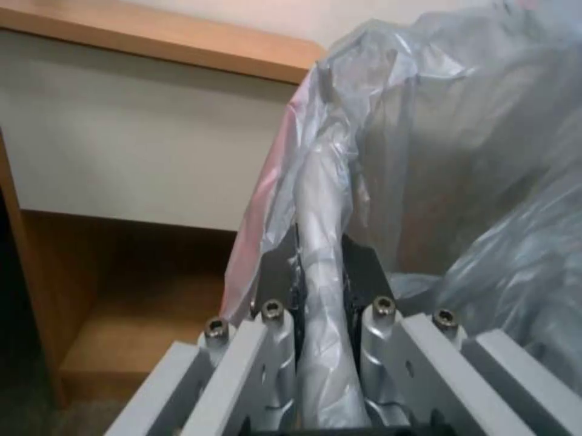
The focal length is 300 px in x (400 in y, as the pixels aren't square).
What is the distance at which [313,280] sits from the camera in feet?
0.37

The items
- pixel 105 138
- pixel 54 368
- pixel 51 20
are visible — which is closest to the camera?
pixel 51 20

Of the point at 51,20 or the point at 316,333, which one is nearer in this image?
the point at 316,333

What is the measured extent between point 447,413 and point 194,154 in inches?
12.82

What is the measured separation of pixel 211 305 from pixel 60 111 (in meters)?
0.36

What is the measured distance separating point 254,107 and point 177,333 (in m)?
0.35

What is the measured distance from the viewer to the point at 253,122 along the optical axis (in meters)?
0.34

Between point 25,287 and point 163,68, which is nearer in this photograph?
point 163,68

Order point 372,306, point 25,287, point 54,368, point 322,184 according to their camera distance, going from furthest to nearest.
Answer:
1. point 25,287
2. point 54,368
3. point 322,184
4. point 372,306

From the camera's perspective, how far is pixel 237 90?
1.050ft

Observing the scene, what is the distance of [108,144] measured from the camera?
327mm

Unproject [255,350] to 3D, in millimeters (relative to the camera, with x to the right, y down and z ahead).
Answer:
(-10, 27, 80)

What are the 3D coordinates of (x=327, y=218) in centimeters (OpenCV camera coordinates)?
(1.5, -0.1, 12.3)

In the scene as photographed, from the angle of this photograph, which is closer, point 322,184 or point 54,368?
point 322,184

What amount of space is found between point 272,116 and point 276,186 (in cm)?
20.1

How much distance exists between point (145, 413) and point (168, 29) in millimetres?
364

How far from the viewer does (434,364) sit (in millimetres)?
72

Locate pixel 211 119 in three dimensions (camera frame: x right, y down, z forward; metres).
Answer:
(-0.089, -0.086, 0.329)

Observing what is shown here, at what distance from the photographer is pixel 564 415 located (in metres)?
0.06

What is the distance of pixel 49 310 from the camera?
40.3 cm

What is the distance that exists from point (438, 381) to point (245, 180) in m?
0.31

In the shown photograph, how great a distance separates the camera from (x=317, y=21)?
1.972 feet

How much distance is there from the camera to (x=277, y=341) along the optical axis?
0.09 metres
